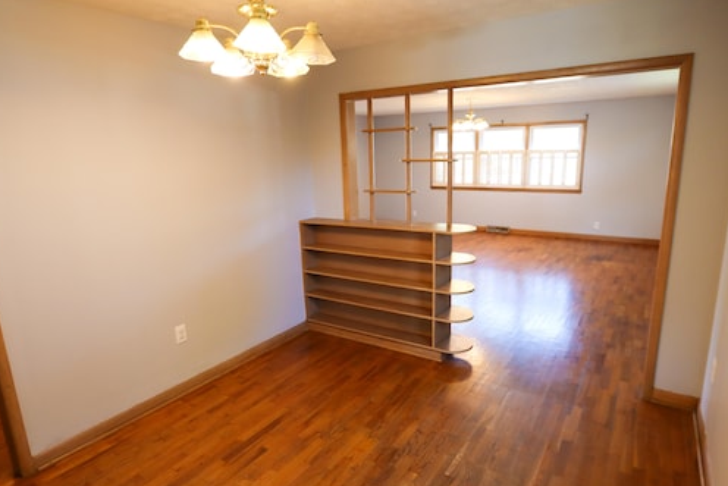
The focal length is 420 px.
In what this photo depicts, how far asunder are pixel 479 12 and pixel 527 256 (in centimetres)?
466

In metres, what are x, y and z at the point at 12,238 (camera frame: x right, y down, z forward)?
(-1.71, -0.02, 2.14)

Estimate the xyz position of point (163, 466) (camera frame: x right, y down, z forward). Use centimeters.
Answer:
(-105, 117, 224)

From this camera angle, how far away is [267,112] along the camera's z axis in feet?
11.2

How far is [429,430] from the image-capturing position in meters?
2.43

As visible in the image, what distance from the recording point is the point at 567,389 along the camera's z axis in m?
2.79

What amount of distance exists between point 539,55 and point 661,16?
65 cm

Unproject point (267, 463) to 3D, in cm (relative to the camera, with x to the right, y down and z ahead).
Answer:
(-50, 116, 222)

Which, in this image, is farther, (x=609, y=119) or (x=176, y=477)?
(x=609, y=119)

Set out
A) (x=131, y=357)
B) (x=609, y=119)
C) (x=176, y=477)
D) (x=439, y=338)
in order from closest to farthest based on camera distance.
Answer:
(x=176, y=477) → (x=131, y=357) → (x=439, y=338) → (x=609, y=119)

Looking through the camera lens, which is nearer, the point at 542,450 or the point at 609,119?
the point at 542,450

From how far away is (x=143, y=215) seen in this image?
266 centimetres

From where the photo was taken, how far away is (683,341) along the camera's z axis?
2.51 m

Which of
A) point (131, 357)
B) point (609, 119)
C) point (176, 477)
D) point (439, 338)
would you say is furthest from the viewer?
point (609, 119)

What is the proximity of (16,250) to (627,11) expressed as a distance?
11.5 ft

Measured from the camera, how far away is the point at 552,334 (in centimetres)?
370

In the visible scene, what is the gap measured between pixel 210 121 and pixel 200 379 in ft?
5.99

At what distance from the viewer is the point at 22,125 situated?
7.04 feet

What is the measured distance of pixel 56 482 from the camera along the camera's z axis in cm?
216

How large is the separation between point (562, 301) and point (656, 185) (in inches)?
150

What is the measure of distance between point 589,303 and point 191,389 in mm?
3896

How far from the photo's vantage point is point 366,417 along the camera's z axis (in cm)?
258

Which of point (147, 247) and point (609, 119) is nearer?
point (147, 247)
